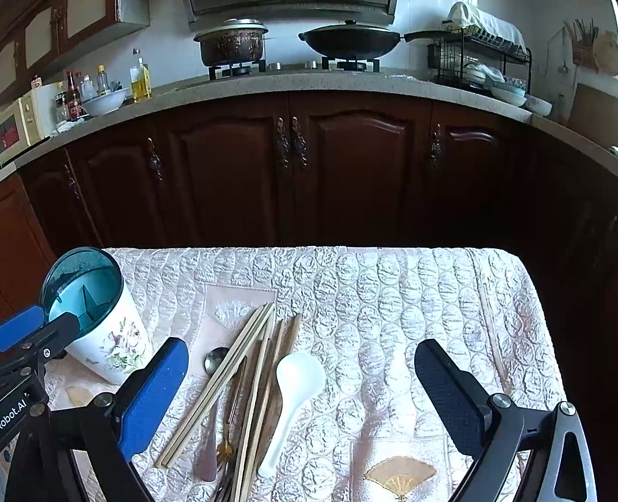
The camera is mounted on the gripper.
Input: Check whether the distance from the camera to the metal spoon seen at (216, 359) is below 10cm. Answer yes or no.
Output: No
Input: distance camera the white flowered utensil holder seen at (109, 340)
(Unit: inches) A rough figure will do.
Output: 9in
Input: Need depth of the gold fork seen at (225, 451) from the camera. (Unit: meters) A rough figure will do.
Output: 0.21m
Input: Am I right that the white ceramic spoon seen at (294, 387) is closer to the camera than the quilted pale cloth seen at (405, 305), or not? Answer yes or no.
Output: Yes
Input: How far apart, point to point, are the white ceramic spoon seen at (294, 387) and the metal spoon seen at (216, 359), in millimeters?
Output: 98mm
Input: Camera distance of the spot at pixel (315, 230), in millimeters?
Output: 899mm
